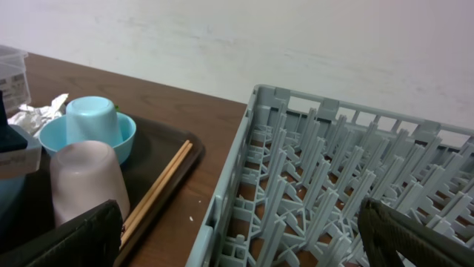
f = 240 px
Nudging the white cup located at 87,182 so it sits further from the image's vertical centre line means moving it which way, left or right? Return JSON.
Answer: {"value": "left"}
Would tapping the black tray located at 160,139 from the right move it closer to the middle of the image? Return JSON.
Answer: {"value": "no"}
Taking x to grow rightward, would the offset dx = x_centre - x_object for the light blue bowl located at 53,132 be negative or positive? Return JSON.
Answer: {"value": "positive"}
